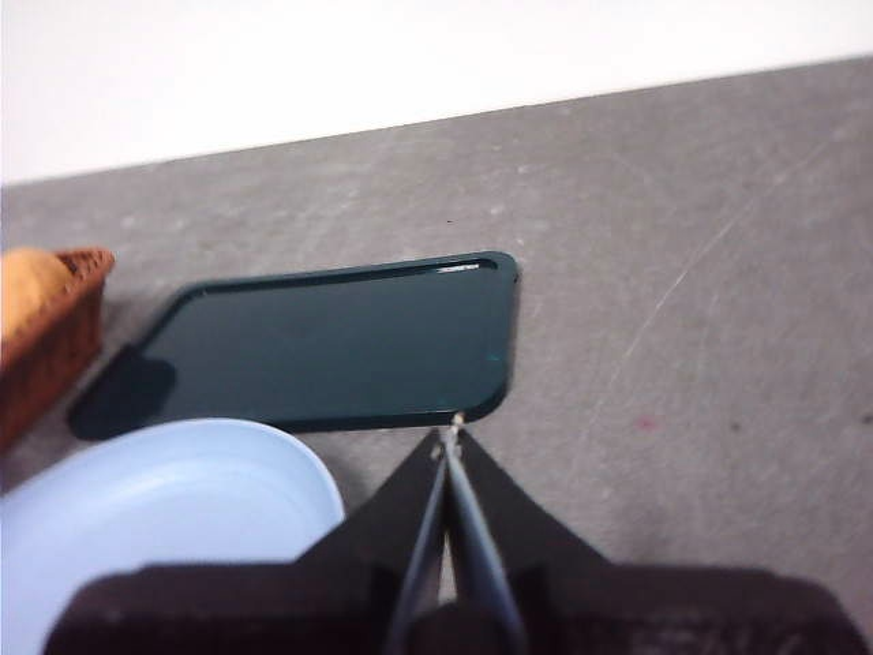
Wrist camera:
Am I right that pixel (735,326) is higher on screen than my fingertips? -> Yes.
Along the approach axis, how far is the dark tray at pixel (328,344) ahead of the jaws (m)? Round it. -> Roughly 0.24m.
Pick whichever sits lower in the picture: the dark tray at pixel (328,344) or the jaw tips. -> In the picture, the jaw tips appear lower than the dark tray at pixel (328,344).
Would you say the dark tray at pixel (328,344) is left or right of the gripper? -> Confirmed: left.
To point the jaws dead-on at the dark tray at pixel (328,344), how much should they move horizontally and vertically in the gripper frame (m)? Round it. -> You'd move 0.07m to the left and 0.08m down.
